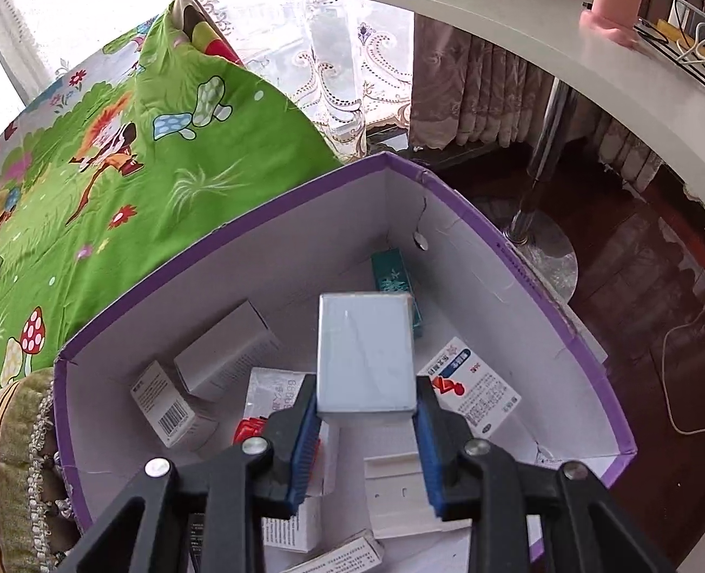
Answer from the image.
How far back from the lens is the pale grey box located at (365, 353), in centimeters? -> 10.8 cm
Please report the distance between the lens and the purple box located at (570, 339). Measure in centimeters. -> 14.2 cm
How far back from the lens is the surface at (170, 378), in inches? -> 9.3 in
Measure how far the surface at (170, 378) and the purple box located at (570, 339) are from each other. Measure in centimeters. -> 28.1 cm
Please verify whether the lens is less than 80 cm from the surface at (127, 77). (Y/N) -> Y
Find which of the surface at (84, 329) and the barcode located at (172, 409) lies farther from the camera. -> the barcode located at (172, 409)
